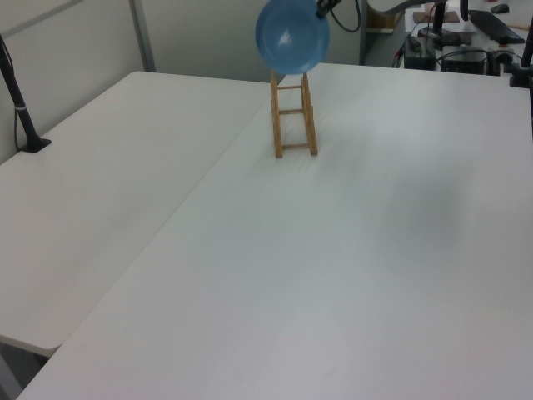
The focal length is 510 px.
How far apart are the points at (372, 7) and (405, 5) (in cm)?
6.8
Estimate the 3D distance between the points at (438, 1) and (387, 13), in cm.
10.7
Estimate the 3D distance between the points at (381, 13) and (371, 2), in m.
0.032
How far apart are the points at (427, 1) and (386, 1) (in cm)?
8.0
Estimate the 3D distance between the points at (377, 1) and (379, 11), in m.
0.024
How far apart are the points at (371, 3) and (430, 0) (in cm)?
11.7
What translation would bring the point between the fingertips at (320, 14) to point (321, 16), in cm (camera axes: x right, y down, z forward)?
0.0, 1.1, -2.0
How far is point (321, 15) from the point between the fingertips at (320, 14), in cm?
2.3
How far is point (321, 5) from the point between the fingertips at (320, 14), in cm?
10.9
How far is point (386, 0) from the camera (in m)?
1.003
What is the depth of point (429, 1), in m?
0.969
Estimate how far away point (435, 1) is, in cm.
96.3
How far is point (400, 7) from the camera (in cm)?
100.9
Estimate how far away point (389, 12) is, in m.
1.026
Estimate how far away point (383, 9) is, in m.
1.023
